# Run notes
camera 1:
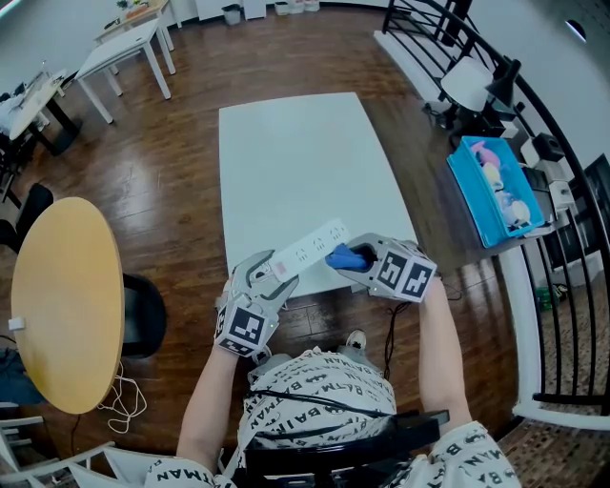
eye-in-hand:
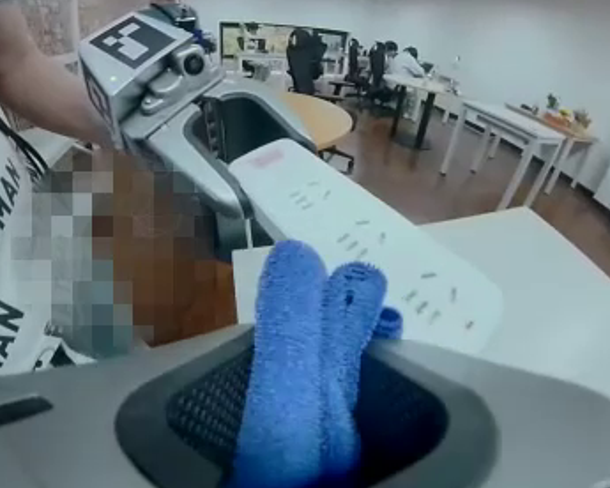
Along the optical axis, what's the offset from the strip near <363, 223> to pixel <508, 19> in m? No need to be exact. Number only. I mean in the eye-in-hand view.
2.4
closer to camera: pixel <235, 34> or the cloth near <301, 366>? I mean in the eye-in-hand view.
cloth near <301, 366>
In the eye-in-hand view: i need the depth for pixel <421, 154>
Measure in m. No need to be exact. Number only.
2.8
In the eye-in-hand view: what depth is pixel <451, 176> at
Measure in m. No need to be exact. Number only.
2.5
